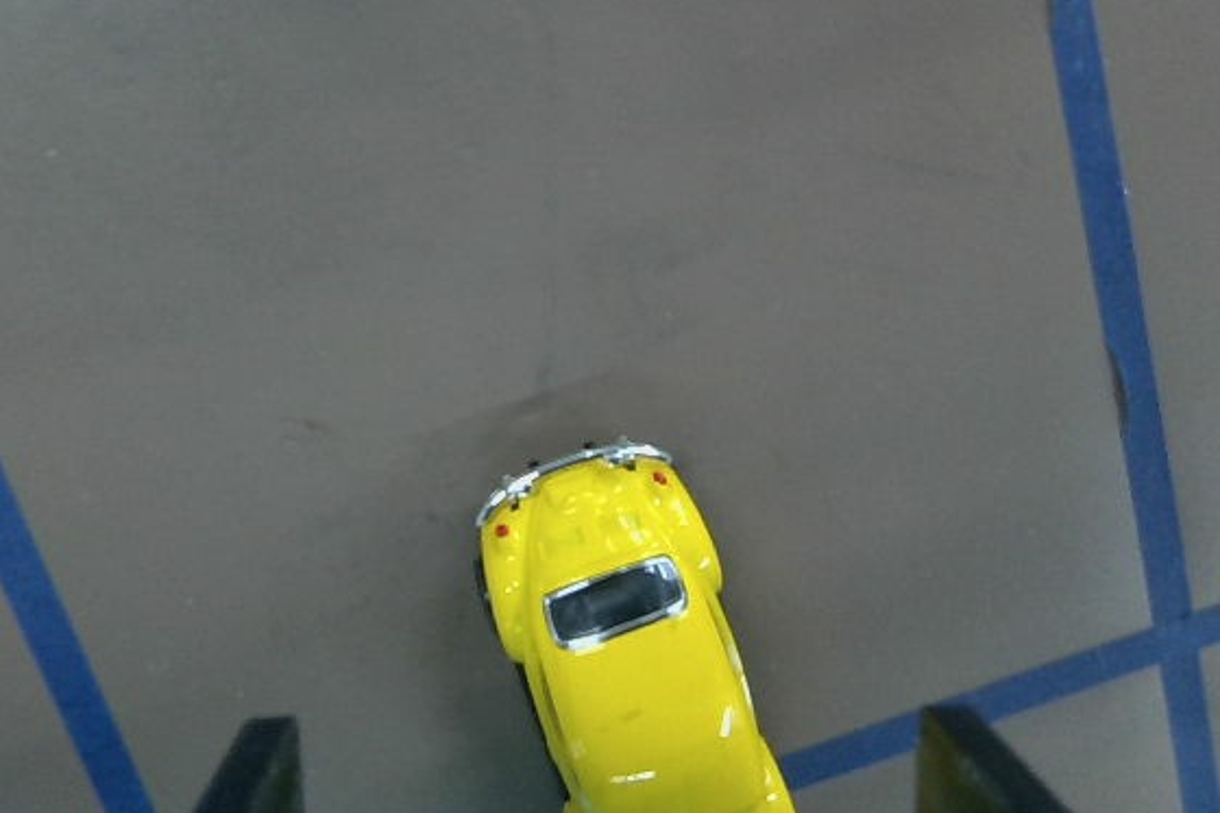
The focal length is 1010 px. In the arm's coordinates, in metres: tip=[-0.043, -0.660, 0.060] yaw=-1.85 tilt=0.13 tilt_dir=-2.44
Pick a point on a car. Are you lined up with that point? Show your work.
Car: pixel (598, 569)
Where the gripper would land: (578, 663)
Error right in the image ≈ 0.005 m
Error up in the image ≈ 0.016 m
Image right, in the arm's axes = (cos(yaw), sin(yaw)) = (cos(-1.85), sin(-1.85)) = (-0.276, -0.961)
Image up, in the arm's axes = (-sin(yaw), cos(yaw)) = (0.961, -0.276)
Move = error right * image right + error up * image up = 0.005 * (-0.276, -0.961) + 0.016 * (0.961, -0.276) = (0.014, -0.009) m
Target = tip + move = (-0.043, -0.660) + (0.014, -0.009) = (-0.029, -0.669) m
Distance to move = sqrt(0.014^2 + (-0.009)^2) = 0.017 m
Lined up (within 0.02 m)? 0.017 < 0.02, so yes
